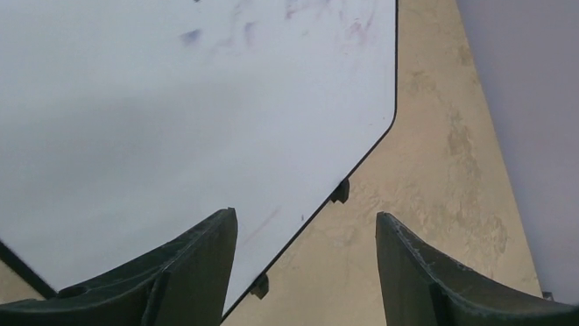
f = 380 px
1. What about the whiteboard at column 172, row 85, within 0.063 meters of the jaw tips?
no
